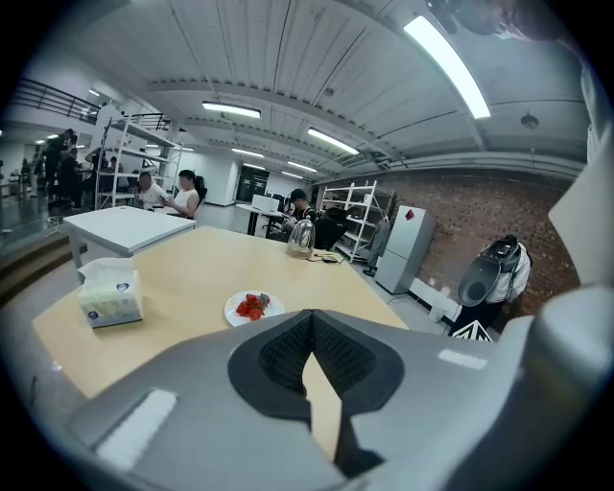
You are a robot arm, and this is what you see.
When the surface at (352,168) and the surface at (436,308) are compared by distance to the camera, the closer is the surface at (436,308).
Between the surface at (305,111) and the surface at (382,256), the one closer to the camera is the surface at (305,111).
Comparing the surface at (378,169) and the surface at (389,152), the smaller distance from the camera belongs to the surface at (389,152).
The straight-line distance between the surface at (436,308) and the surface at (387,185) is 3.0 meters.
The surface at (387,185) sits 3.3 meters from the camera.
The estimated distance from the surface at (378,169) to the surface at (382,256) is 2.5 meters.
